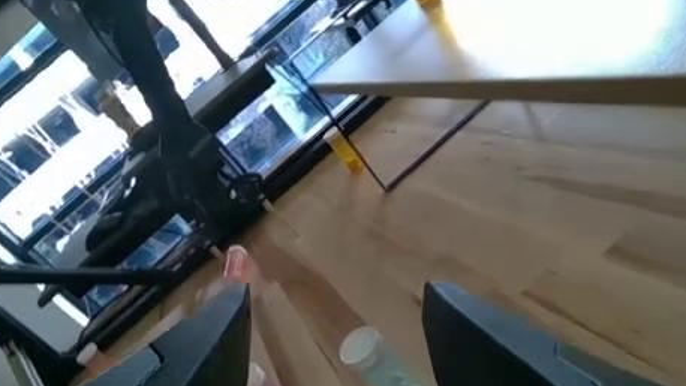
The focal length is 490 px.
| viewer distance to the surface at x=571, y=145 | 42.3 cm |
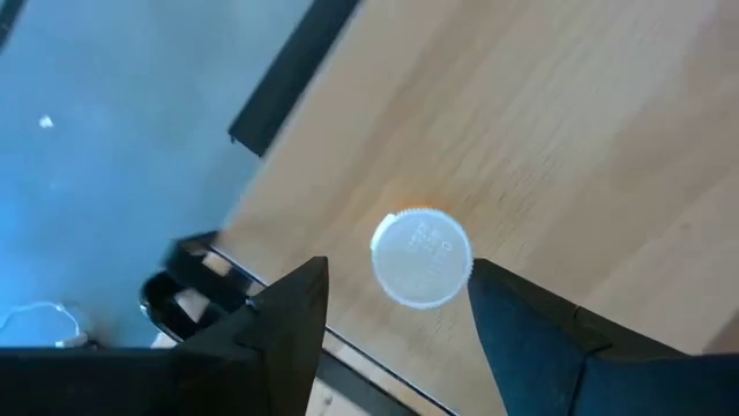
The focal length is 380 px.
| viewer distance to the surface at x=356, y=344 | 16.8 cm |
